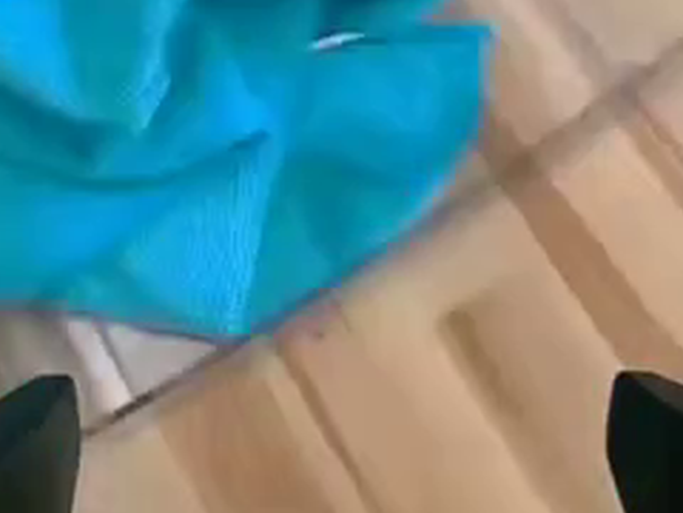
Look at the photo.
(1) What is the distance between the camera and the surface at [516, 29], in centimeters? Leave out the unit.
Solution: 32.4
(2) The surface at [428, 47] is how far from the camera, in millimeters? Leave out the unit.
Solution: 313
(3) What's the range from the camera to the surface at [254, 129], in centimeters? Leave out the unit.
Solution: 28.5
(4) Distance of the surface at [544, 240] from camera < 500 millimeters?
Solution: yes
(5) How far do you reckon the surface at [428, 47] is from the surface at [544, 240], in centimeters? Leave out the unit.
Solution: 7.5
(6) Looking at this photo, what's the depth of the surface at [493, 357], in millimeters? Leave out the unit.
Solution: 300
